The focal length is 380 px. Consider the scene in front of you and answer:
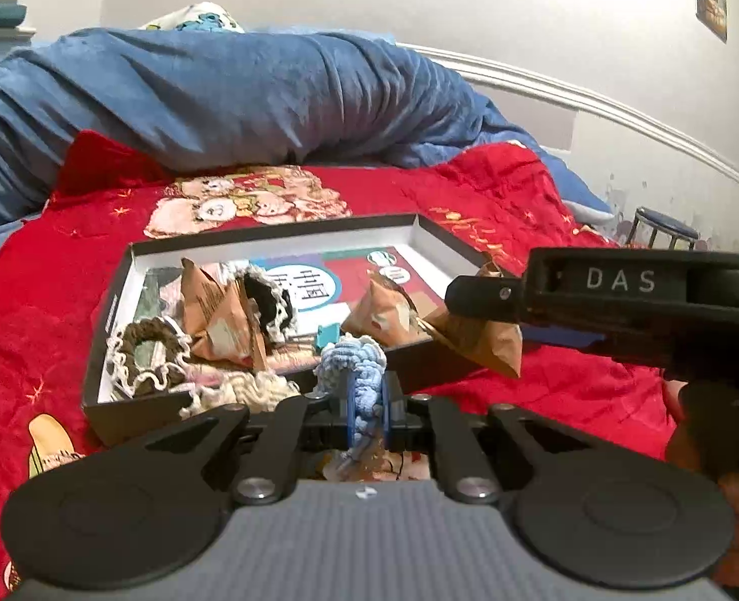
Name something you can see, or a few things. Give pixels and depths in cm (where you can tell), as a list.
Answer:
- brown scrunchie [148,356]: 23.1 cm
- blue crocheted scrunchie [354,364]
- cream scrunchie [241,397]
- black box [120,291]: 26.3 cm

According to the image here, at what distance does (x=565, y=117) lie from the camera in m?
1.167

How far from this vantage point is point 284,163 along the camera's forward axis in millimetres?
725

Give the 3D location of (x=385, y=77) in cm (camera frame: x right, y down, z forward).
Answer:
(3.2, -45.1, 66.8)

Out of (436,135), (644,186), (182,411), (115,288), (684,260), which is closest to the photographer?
(684,260)

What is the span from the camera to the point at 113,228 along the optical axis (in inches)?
15.85

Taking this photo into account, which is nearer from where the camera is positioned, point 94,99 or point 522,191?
point 94,99

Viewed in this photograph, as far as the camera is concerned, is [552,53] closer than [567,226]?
No

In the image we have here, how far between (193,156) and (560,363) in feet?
2.096

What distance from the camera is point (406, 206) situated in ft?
1.872

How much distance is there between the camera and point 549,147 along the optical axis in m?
1.230

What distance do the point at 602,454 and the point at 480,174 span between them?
2.447 feet

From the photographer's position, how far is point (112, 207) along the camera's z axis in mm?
454

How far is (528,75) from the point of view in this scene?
108.9 centimetres

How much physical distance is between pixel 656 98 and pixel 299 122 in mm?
1576

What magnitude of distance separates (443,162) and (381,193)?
0.891ft

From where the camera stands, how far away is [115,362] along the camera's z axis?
0.628 feet

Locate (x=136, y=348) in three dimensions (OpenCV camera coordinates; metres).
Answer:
(-0.169, 0.036, 0.234)
